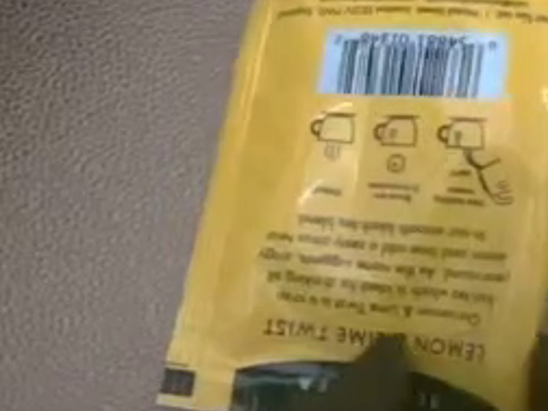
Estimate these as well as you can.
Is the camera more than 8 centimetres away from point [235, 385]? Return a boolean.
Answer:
True
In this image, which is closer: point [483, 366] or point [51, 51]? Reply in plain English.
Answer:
Point [483, 366].
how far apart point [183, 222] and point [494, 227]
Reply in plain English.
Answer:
Just about 5.1 centimetres.
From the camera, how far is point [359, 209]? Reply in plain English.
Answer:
Its depth is about 11.0 centimetres.
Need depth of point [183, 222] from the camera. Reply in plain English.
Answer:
About 12.1 centimetres.
